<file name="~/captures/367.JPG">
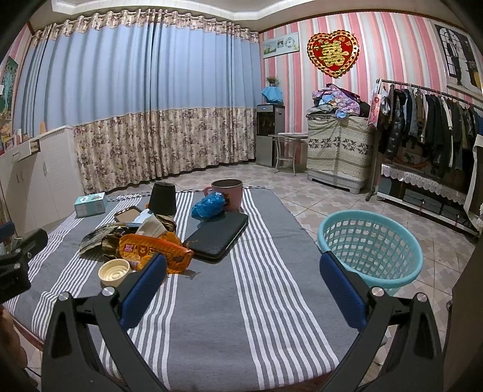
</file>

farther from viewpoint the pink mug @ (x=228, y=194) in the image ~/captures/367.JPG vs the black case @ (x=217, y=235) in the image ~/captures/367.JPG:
The pink mug.
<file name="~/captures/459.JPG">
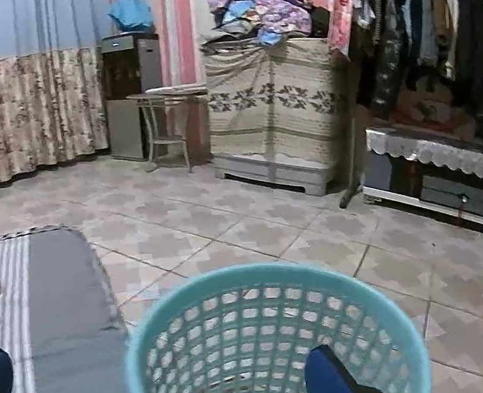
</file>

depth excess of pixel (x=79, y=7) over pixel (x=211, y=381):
217.9 cm.
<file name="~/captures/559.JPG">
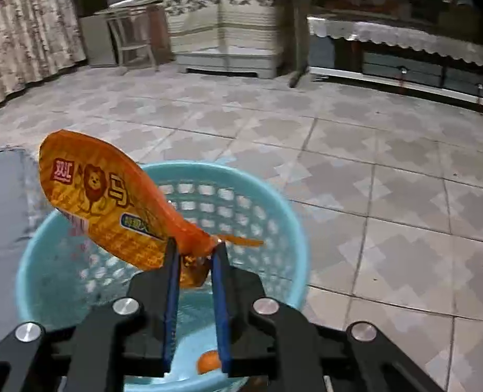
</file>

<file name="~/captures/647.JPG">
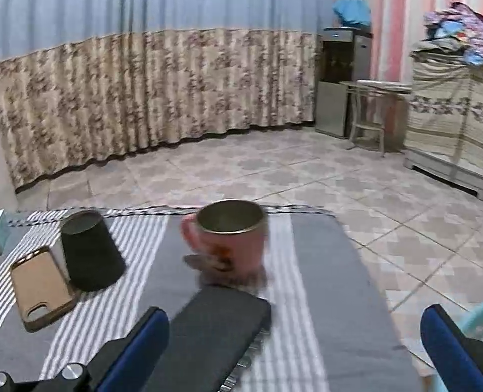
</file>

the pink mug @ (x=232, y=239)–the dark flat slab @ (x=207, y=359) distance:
11.5 cm.
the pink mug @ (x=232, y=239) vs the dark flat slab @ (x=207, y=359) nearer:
The dark flat slab.
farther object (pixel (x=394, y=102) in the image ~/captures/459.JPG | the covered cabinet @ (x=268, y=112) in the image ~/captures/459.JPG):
The covered cabinet @ (x=268, y=112) in the image ~/captures/459.JPG.
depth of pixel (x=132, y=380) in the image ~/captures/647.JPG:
7.7 cm.
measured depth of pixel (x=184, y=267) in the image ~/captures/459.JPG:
132.6 cm.
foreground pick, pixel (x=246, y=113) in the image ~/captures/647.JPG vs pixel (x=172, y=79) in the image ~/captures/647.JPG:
Pixel (x=172, y=79) in the image ~/captures/647.JPG.
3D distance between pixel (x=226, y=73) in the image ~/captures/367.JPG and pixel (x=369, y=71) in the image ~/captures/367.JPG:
210.3 cm.
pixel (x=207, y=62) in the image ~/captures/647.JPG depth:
236.1 cm.
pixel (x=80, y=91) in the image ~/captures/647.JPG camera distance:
193.9 cm.
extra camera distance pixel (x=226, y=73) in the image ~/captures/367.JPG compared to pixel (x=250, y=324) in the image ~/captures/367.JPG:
227.0 cm.
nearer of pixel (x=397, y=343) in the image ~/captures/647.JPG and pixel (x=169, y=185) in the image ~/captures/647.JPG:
Pixel (x=397, y=343) in the image ~/captures/647.JPG.
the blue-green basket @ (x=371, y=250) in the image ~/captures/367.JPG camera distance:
39.4 cm.
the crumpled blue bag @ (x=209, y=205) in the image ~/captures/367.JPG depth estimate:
39.5 cm.
